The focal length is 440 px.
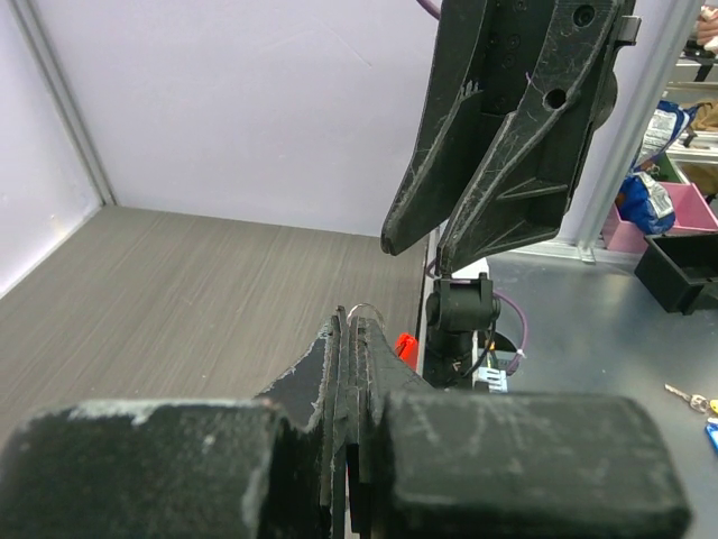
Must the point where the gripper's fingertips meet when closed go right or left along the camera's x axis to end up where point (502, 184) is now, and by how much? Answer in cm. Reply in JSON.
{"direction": "right", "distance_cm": 5.8}

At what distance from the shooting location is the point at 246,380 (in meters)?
0.622

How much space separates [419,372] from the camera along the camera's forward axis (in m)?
0.629

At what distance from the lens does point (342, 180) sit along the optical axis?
0.841 m

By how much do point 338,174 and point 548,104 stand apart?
0.686 metres

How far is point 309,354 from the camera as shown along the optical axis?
105 millimetres

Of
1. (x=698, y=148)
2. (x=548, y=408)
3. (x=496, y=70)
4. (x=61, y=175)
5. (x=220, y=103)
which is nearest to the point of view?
(x=548, y=408)

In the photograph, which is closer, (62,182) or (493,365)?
(493,365)

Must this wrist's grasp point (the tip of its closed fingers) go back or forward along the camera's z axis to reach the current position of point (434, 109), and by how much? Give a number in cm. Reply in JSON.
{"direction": "forward", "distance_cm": 4.6}

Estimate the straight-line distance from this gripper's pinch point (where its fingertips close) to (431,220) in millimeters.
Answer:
78

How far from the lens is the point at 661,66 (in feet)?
2.040

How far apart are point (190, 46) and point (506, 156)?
0.738 metres

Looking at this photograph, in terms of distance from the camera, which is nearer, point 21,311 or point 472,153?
point 472,153

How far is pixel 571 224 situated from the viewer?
82.9cm

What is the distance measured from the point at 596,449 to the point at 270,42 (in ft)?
2.589

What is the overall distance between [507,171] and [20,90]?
3.000 feet

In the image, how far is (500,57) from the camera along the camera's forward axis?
20.0cm

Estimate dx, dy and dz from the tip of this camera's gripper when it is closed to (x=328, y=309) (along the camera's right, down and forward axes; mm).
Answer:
(-49, 43, 576)

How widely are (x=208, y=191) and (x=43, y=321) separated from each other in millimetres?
380

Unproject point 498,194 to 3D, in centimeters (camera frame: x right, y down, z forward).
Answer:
(5.5, -3.0, 17.3)

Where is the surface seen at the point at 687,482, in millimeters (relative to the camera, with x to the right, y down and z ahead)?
(388, 249, 516)

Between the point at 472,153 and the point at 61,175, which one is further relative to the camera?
the point at 61,175

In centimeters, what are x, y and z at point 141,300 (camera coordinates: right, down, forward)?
(-36.8, 4.8, 74.0)

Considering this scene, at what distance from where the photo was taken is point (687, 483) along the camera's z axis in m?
0.515

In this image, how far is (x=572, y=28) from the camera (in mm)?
164

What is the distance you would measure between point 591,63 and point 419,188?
0.078 m

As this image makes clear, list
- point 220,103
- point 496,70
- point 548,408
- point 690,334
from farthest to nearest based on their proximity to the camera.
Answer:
point 220,103, point 690,334, point 496,70, point 548,408
